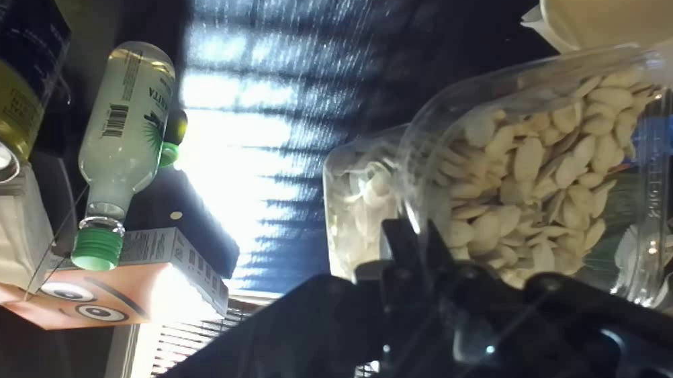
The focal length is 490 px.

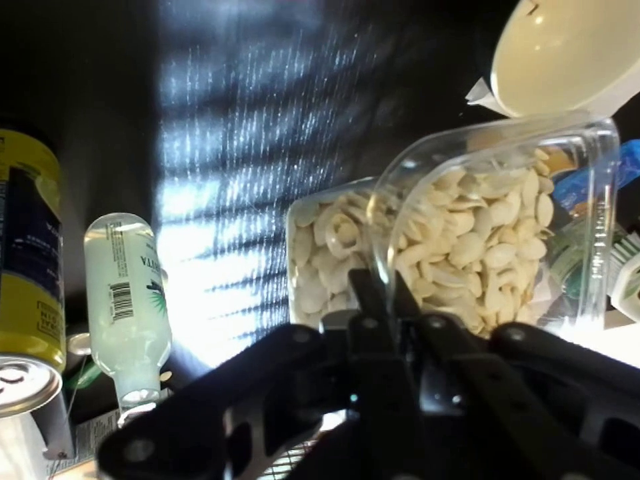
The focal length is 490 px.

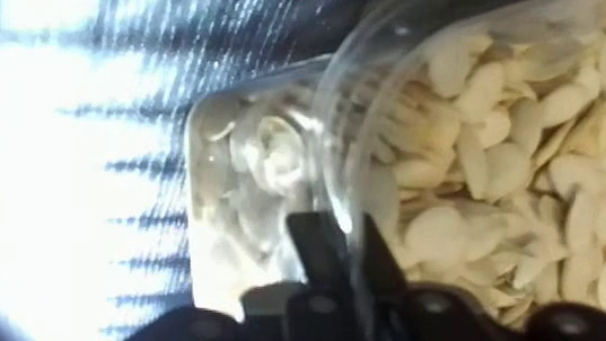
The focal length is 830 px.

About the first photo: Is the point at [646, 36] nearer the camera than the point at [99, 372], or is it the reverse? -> Should be the point at [646, 36].
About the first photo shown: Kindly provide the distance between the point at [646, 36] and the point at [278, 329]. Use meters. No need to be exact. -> Best guess: 0.32m.
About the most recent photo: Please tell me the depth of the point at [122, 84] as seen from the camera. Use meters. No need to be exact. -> That's 0.37m.
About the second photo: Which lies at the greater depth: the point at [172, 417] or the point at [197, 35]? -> The point at [197, 35], I'd say.
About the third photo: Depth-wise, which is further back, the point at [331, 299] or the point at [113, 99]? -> I'd go with the point at [113, 99].
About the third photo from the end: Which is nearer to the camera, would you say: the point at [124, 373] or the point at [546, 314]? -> the point at [546, 314]
